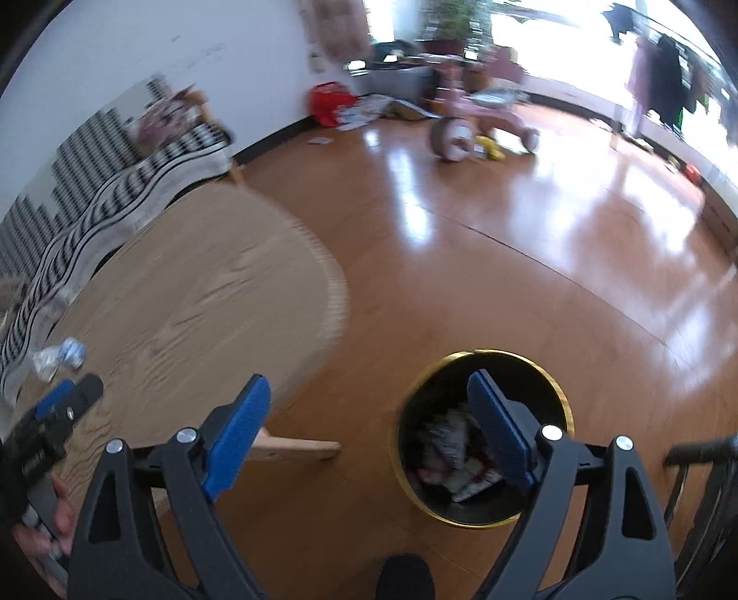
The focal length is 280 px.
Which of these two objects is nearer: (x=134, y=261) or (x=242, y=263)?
(x=242, y=263)

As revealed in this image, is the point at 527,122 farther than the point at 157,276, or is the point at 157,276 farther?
the point at 527,122

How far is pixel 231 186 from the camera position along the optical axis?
16.50 inches

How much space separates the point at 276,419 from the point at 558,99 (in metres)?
3.225

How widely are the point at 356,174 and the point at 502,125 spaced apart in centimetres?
86.2

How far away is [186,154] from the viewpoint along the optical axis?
0.795 m

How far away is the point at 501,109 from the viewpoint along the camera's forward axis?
3.477ft

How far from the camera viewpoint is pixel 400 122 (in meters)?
1.682

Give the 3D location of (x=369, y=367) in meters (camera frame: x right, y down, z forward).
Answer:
(-0.003, 0.155, 0.668)

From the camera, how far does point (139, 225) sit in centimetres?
76.7

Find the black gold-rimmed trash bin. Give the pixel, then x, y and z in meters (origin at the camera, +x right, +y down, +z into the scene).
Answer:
[560, 399], at (0.259, 0.133, 0.305)

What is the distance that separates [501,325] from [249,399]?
69.3 cm

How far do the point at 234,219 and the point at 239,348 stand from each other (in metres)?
0.215

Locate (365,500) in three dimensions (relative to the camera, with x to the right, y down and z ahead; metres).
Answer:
(-0.010, 0.408, 0.479)

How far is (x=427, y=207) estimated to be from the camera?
3.315 ft

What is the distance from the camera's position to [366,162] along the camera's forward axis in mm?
1324

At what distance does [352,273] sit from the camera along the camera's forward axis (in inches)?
33.87
